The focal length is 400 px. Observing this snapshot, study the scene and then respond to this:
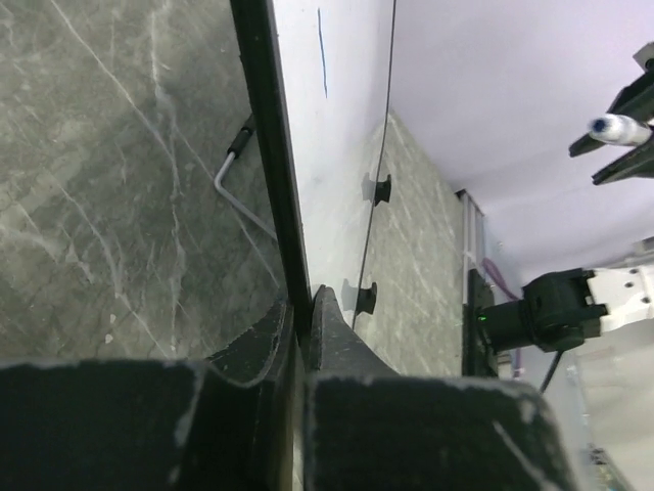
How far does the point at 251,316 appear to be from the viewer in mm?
278

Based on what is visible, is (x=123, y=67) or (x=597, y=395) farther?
(x=597, y=395)

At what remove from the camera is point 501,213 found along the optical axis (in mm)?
773

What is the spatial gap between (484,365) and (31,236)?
1.657ft

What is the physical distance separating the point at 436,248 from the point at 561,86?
0.32 meters

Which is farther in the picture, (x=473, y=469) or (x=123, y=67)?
(x=123, y=67)

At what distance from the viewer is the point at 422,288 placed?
0.48 meters

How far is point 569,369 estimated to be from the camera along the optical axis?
87.4 centimetres

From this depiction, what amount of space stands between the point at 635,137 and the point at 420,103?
55.5 cm

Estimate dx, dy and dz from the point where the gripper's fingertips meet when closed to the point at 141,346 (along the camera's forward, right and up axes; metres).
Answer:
(0.066, -0.094, -0.035)

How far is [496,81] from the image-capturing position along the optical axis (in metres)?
0.61

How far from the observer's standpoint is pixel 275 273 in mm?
309

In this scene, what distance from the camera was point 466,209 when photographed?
2.358 ft

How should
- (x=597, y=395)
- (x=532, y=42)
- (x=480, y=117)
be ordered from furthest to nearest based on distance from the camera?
(x=597, y=395) > (x=480, y=117) > (x=532, y=42)

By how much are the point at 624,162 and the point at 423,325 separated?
1.046ft

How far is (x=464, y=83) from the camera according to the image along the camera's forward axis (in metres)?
0.62

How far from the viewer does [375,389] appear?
34 mm

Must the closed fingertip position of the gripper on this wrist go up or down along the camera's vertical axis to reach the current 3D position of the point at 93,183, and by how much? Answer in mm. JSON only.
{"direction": "up", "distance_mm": 54}

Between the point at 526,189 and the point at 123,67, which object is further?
the point at 526,189

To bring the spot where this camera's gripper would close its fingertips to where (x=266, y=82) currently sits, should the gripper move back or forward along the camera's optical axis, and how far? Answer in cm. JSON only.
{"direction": "back", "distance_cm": 7.3}

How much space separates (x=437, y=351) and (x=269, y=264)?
252 millimetres

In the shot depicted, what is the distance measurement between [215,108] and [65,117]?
119 millimetres

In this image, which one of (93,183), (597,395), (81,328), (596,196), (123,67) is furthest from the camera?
(597,395)

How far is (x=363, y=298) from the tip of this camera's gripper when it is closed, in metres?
0.22

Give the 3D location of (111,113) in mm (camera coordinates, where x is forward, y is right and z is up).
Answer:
(251, -135, 85)

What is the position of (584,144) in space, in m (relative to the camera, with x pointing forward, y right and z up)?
(0.169, 0.110, 0.044)

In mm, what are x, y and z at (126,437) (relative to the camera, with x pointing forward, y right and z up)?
(31, -16, -15)
